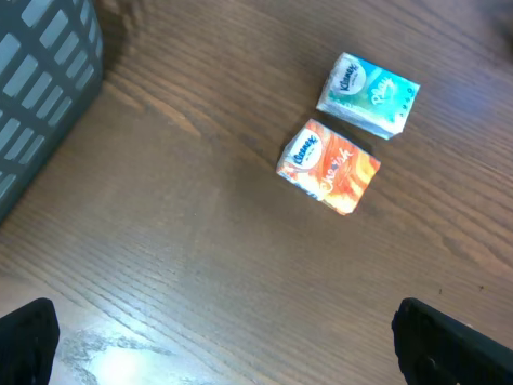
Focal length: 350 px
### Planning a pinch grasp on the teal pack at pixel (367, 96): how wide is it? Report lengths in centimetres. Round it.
Around 5 cm across.

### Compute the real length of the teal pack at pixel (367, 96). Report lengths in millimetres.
I'd guess 75 mm.

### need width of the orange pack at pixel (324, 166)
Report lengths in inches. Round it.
About 3 in across.

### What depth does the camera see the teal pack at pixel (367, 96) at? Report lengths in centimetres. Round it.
It's roughly 31 cm from the lens.

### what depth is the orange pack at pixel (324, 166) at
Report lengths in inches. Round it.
12 in, roughly.

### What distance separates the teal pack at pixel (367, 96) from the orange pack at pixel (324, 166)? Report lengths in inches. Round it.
Estimated: 3 in.

